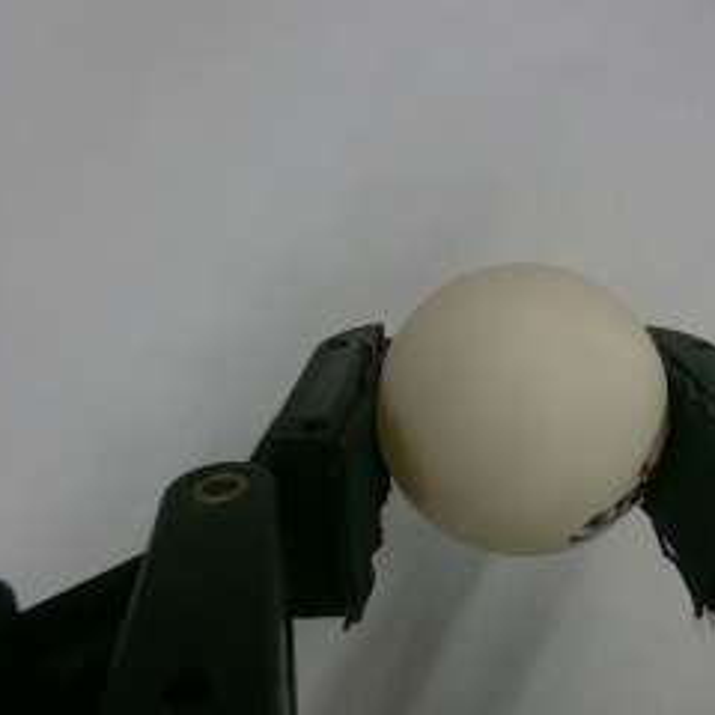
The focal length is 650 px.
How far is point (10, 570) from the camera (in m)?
0.147
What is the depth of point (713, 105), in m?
0.204
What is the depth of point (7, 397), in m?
0.163
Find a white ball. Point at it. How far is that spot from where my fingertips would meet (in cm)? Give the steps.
Where the fingertips would meet: pixel (508, 400), depth ≈ 11.4 cm
White ball: pixel (525, 379), depth ≈ 6.9 cm
Ahead = object depth - fingertip depth = 6.9 - 11.4 = -4.5 cm
Right of the fingertips ≈ -0.2 cm
Down from the fingertips ≈ -0.5 cm
Total distance = √(ahead² + right² + down²) = √((-4.5)² + (-0.2)² + (-0.5)²) = 4.5 cm
